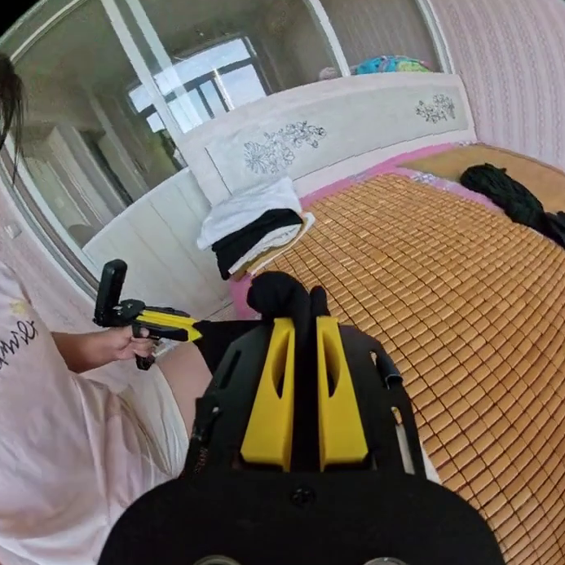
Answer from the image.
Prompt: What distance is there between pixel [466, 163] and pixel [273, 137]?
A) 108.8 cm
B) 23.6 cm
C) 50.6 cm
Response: A

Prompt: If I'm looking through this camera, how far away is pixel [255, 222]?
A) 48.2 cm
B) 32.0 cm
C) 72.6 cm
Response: C

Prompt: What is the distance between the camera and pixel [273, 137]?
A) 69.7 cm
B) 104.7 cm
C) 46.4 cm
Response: B

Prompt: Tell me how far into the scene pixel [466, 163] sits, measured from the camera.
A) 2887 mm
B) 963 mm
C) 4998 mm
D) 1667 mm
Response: B

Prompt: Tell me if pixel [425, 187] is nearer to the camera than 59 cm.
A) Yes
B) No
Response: B

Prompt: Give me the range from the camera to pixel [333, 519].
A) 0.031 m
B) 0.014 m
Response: A

